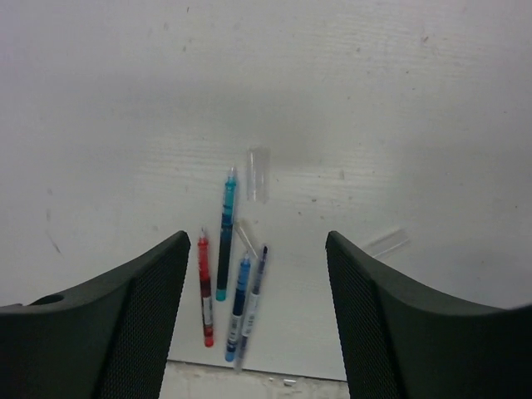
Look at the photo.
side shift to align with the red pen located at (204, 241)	left by 48 millimetres
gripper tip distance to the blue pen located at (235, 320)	173 millimetres
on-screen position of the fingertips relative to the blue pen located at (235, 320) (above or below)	above
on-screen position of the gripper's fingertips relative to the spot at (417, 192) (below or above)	below
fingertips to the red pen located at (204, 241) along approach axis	78 millimetres
